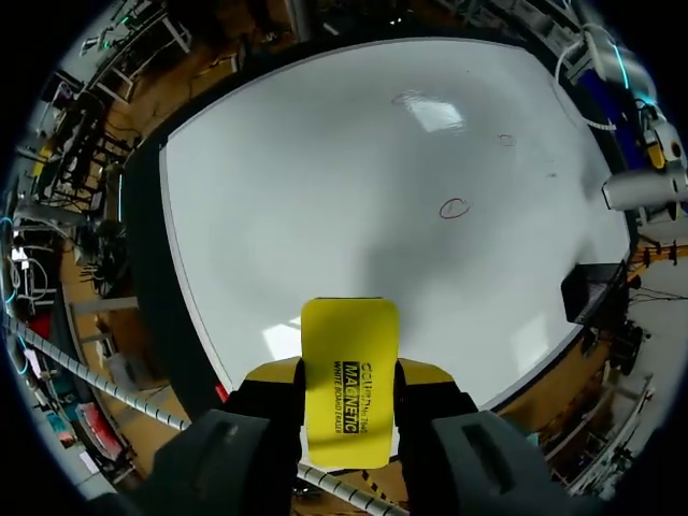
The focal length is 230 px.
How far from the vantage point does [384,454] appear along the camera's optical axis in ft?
0.28

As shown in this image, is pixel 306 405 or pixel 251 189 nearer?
pixel 306 405

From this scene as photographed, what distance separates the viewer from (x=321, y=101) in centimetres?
24.1

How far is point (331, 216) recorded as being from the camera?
0.771 ft

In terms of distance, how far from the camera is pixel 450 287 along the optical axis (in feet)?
0.75

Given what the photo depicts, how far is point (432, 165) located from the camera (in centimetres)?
23.3

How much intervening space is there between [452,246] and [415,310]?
0.08 metres

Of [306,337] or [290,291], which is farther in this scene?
[290,291]

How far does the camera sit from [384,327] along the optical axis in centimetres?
9.7

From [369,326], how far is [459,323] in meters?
0.18

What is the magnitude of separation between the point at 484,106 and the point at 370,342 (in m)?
0.36

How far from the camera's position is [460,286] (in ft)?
0.75

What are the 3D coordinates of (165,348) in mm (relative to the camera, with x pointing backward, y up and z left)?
(-240, -130, 280)

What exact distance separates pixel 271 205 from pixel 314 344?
188mm

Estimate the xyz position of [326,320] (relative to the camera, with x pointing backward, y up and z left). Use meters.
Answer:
(-0.098, -0.025, 0.010)

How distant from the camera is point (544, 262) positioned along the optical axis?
223 millimetres

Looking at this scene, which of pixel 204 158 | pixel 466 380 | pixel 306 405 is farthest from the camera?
pixel 204 158
